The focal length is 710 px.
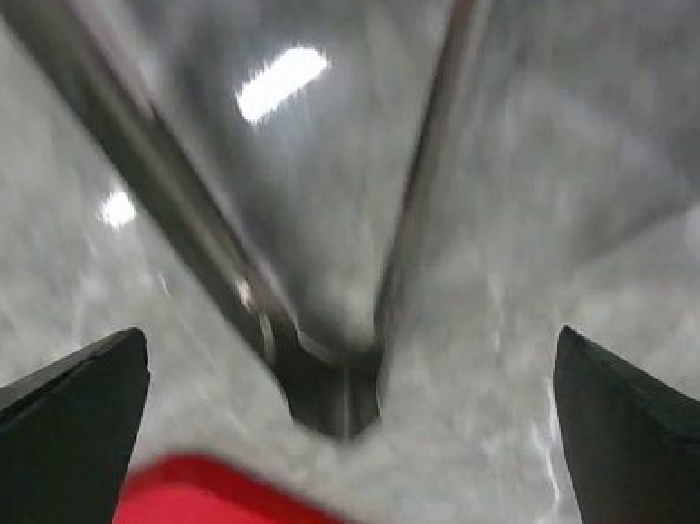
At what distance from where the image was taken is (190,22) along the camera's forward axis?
120mm

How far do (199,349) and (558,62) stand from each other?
11.7 centimetres

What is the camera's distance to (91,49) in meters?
0.12

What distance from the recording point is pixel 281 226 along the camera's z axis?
153 mm

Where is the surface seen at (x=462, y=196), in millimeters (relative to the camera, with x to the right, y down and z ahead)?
(23, -13, 143)

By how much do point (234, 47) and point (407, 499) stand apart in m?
0.18

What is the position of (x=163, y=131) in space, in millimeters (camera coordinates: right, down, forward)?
(-36, -25, 137)

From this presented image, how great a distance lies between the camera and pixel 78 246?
0.533 ft

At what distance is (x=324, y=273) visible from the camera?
0.16m

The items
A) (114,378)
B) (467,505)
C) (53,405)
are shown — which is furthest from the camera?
(467,505)

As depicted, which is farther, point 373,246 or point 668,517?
point 373,246

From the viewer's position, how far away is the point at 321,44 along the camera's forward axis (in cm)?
12.1

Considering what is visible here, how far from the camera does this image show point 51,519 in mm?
109

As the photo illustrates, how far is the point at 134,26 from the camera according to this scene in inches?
4.77

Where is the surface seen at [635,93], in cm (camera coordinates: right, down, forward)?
(5.0, -3.0, 12.2)

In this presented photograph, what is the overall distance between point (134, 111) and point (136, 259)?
42 mm

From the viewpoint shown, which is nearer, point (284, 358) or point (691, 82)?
point (691, 82)

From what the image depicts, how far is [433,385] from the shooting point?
0.632 ft

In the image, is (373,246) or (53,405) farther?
(373,246)

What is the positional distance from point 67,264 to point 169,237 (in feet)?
0.09

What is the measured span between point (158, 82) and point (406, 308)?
0.251 ft

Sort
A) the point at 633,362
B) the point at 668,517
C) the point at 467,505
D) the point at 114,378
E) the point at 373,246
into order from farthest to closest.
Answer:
the point at 467,505 > the point at 633,362 > the point at 373,246 > the point at 114,378 > the point at 668,517

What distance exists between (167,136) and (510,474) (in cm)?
15.5
